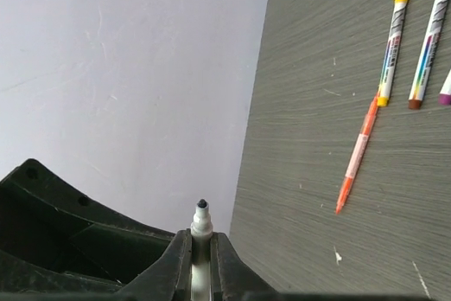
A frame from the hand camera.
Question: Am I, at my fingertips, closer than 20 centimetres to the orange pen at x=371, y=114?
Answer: no

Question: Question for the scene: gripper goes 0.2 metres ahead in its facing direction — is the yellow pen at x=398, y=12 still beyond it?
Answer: yes

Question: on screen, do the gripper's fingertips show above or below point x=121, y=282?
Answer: above

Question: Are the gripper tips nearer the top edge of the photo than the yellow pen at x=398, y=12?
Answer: no

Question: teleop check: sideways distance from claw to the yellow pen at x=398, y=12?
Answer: 19.1 centimetres right

